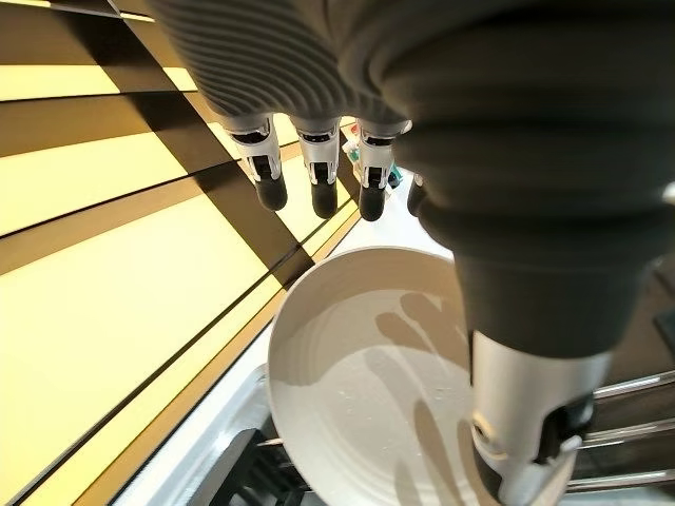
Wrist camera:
How far into the scene is the spot at pixel 621,132, counting from the camera in mm? -> About 46 millimetres from the camera.
Is the distance from the camera to the spot at pixel 396,333 greater than the distance to the spot at pixel 502,143? -> yes
In this picture, how far from the camera is the spot at pixel 355,427 in mm? -> About 238 millimetres from the camera.
Does the spot at pixel 379,316 appear closer to the camera than the spot at pixel 522,232 in this picture? -> no
Give the 3D distance separating the spot at pixel 621,132 and the spot at pixel 305,444. I need it in mm. -> Somewhere around 241 millimetres.
What distance separates the spot at pixel 305,444 from the camera in mm? -> 231 millimetres, roughly.
